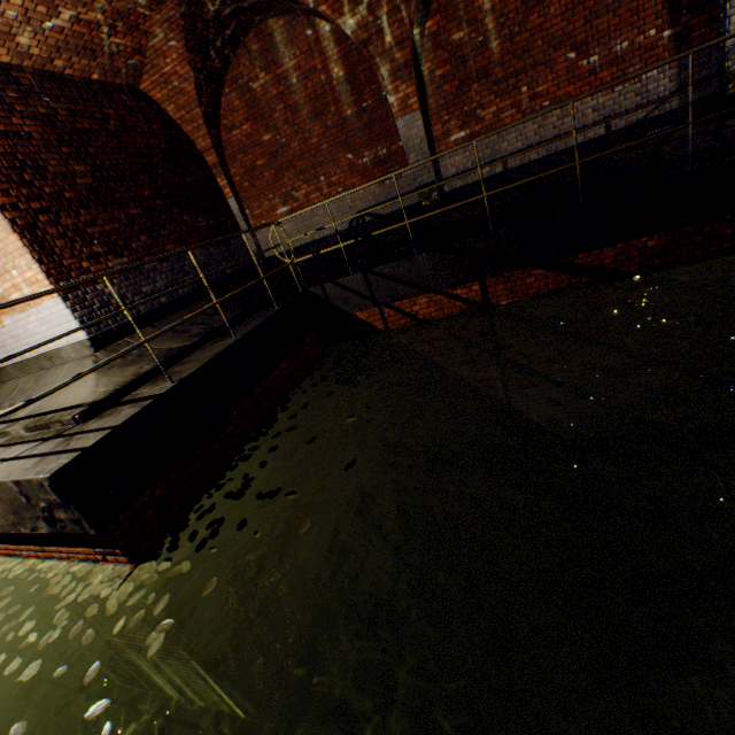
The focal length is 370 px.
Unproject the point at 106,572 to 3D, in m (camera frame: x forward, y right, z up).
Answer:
(3.57, -2.54, -1.99)

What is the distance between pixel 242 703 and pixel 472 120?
9.92m

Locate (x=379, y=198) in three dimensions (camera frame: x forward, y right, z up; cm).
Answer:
(814, 27, 375)

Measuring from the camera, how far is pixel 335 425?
7336mm

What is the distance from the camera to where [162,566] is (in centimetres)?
337

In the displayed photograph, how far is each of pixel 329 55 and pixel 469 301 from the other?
5.58 meters

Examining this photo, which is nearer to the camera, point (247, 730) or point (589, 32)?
point (247, 730)

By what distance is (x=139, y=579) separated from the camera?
3.32m

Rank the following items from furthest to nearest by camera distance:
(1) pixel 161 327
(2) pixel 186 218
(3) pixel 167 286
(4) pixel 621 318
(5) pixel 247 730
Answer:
(2) pixel 186 218 → (3) pixel 167 286 → (1) pixel 161 327 → (4) pixel 621 318 → (5) pixel 247 730

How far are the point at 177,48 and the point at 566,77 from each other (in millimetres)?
6859

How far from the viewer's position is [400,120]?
7152 mm

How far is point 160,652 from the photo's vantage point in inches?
180

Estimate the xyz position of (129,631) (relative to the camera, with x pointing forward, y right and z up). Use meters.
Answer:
(4.51, -2.93, -3.24)

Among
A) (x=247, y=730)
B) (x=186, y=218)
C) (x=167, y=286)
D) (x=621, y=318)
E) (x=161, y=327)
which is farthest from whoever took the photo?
(x=186, y=218)

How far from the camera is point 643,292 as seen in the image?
562 centimetres

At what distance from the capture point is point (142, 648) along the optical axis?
4.69 meters

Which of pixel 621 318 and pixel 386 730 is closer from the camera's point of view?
pixel 386 730

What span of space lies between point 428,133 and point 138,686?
10.8 m

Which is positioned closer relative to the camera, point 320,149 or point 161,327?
point 161,327

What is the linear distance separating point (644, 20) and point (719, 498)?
762 cm

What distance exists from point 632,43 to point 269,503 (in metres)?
9.20

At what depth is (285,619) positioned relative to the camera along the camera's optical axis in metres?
5.15

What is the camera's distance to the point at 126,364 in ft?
17.3
